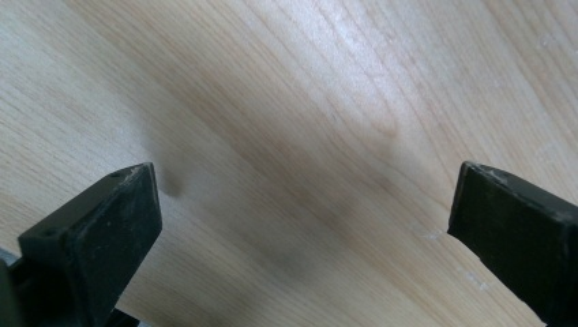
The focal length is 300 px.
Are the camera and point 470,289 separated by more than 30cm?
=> No.
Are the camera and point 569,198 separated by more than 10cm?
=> Yes.
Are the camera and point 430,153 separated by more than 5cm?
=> Yes.
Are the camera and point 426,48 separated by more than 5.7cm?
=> Yes.
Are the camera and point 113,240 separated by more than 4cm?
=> Yes.
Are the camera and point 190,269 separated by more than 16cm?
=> No.
